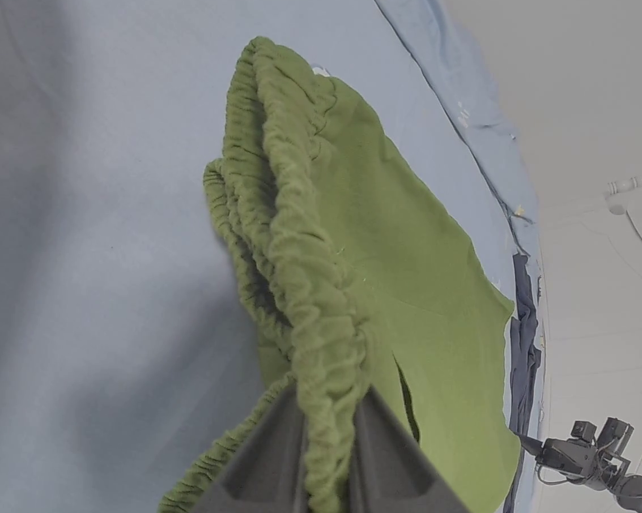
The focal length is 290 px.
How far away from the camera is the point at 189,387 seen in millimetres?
96

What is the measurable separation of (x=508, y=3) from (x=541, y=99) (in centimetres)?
54.2

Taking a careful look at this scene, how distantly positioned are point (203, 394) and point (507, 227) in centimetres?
78.5

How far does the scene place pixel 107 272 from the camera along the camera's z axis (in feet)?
0.269

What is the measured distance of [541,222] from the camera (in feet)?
3.701

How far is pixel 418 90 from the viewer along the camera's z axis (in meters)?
0.342

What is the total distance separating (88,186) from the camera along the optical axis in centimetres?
8.0

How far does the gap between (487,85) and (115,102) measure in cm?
72.2

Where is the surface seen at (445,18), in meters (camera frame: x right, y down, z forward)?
(0.205, -0.389, 0.368)

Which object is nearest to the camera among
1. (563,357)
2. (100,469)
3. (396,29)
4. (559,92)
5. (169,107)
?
(100,469)

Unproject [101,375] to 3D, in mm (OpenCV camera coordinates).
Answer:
(-68, 38, 75)

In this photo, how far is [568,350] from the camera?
815 mm

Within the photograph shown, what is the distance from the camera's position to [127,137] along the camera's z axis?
90 millimetres

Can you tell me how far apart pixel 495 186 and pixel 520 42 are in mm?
1085

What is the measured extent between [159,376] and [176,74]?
12.2 centimetres

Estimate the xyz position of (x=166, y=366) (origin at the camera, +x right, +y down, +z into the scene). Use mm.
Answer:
(-53, 38, 92)

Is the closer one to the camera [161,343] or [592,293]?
[161,343]

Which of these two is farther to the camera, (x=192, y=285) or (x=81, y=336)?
(x=192, y=285)

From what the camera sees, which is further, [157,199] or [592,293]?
[592,293]

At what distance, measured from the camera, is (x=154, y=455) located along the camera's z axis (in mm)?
81

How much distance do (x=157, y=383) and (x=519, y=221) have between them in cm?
86.4

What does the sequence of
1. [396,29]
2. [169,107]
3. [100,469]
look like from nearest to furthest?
[100,469]
[169,107]
[396,29]

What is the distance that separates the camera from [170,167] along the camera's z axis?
0.335 feet
